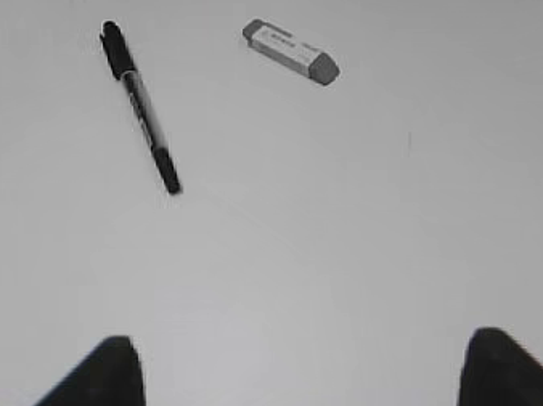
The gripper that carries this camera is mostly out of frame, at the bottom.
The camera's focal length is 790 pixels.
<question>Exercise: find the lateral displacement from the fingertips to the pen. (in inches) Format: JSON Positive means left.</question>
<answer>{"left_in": 3.4}</answer>
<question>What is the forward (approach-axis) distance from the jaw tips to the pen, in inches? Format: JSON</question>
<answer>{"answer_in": 13.6}</answer>
